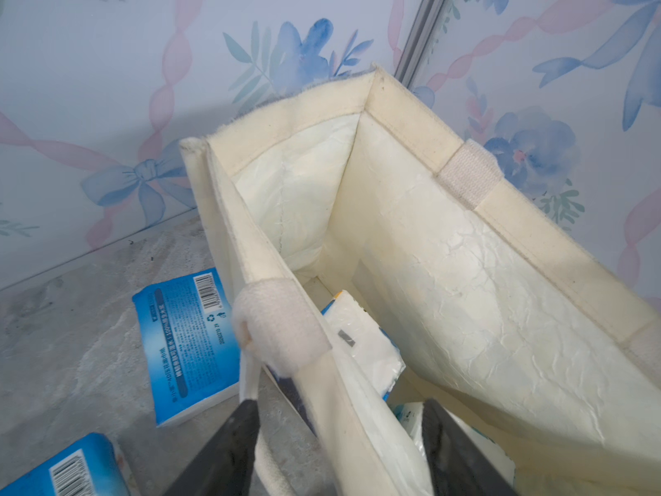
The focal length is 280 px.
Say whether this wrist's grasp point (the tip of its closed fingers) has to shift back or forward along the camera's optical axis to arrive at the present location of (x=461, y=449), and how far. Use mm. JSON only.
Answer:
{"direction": "back", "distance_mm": 27}

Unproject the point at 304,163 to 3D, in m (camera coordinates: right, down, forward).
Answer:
(-0.020, -0.060, 0.214)

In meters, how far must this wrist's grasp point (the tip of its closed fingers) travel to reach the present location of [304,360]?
0.02

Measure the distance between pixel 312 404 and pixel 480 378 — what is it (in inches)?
7.78

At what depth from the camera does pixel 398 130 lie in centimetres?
21.4

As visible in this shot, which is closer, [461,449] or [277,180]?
[461,449]

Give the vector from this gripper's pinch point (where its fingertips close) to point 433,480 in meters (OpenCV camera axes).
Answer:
(0.027, 0.014, -0.013)

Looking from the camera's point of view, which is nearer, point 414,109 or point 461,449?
point 461,449

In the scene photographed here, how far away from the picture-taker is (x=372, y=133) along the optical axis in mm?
223

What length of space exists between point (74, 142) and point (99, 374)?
0.24m

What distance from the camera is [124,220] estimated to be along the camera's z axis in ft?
1.32

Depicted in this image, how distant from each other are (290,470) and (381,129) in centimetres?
34.1

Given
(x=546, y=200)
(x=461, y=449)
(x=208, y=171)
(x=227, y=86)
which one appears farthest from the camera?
(x=546, y=200)

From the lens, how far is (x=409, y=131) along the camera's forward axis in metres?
0.21

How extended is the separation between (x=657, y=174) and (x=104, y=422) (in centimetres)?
74.9

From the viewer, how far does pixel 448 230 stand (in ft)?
0.71

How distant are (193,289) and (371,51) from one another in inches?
18.49

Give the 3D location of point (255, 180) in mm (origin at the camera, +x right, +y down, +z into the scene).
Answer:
(-49, -41, 184)

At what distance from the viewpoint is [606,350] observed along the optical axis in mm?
180

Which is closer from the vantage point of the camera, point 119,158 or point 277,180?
point 277,180

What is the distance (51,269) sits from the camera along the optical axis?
36.7 centimetres

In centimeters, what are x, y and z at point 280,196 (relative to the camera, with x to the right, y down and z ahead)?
(-4.0, -3.8, 22.3)

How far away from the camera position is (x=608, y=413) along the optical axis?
7.09 inches

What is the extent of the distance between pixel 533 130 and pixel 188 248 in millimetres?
587

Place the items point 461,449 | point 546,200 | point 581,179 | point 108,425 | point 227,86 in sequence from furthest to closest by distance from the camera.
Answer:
point 546,200
point 581,179
point 227,86
point 108,425
point 461,449

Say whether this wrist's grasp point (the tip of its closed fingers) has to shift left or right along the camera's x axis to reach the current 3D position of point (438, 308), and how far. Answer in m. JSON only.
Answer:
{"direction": "right", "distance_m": 0.091}

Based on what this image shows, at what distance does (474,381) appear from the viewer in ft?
0.79
